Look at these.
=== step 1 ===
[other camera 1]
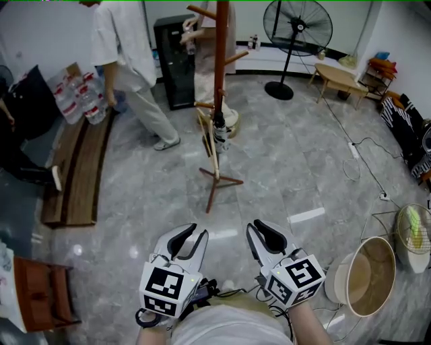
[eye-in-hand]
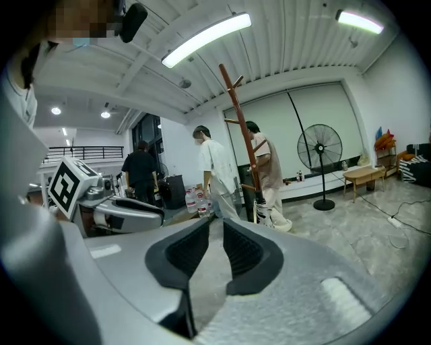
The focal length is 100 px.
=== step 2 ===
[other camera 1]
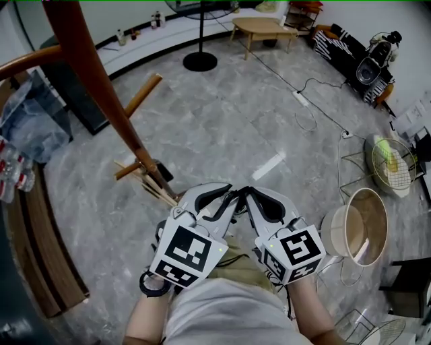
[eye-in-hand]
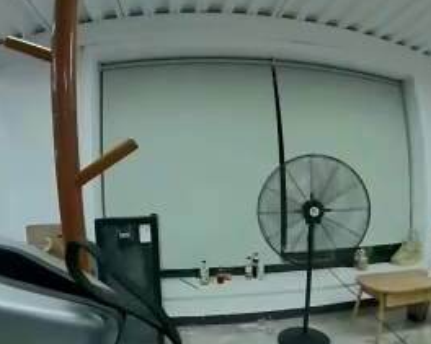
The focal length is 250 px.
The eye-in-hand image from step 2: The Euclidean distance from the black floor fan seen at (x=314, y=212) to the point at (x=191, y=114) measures 1.40 metres.
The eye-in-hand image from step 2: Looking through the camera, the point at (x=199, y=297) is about 1.90 metres away.
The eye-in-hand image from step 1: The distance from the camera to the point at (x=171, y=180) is 2.43 metres.
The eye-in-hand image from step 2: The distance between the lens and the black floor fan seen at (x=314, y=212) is 1.68 metres.
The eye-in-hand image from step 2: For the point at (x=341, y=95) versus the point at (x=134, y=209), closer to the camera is the point at (x=134, y=209).
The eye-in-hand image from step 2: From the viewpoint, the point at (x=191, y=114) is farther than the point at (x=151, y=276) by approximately 1.08 metres.
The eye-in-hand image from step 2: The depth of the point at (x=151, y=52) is 2.36 metres.
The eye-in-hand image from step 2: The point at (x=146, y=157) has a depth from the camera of 2.27 metres.
